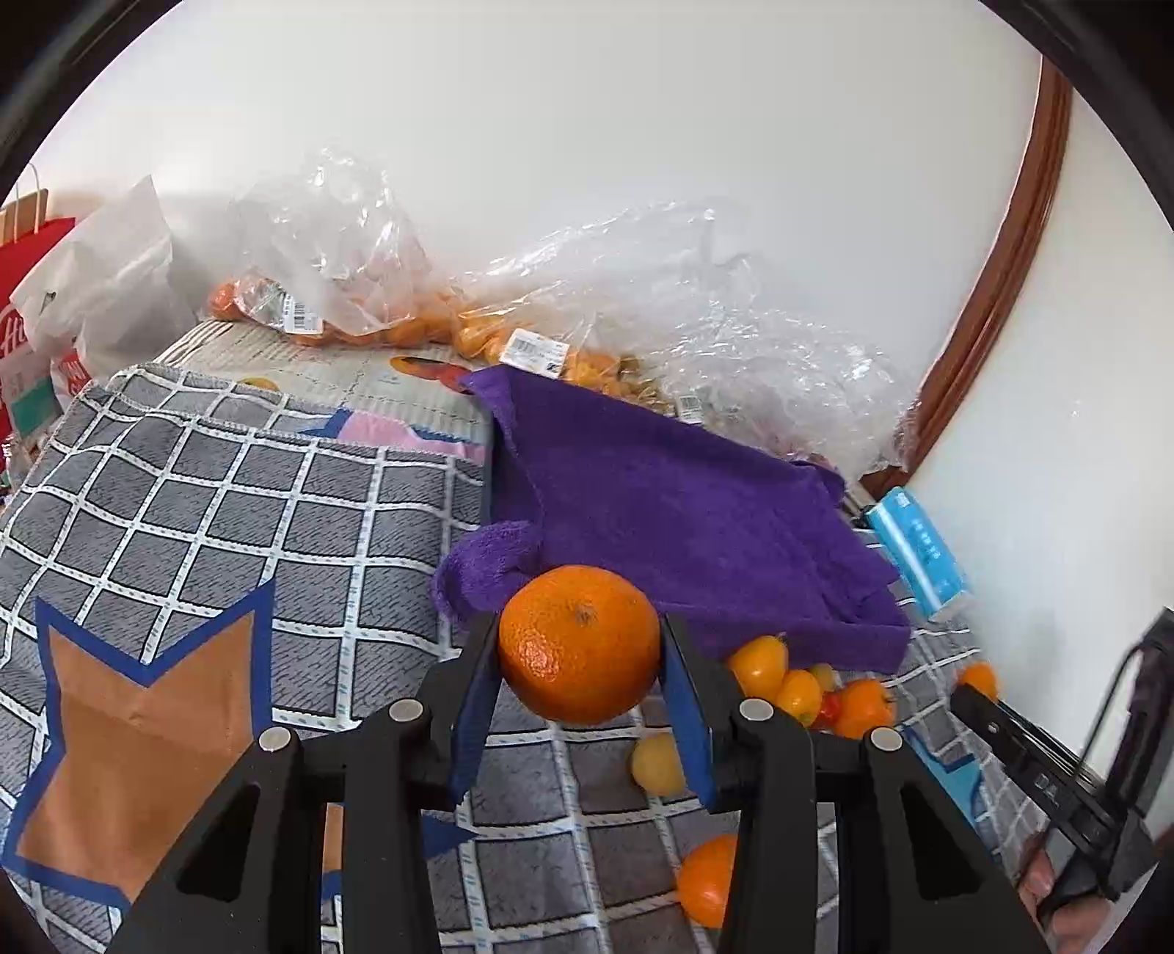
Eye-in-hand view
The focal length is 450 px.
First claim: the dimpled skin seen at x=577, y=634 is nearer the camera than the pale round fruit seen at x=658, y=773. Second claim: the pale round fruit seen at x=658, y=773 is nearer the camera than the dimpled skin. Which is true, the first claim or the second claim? The first claim.
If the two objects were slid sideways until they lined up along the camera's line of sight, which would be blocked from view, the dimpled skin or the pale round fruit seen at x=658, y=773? The pale round fruit.
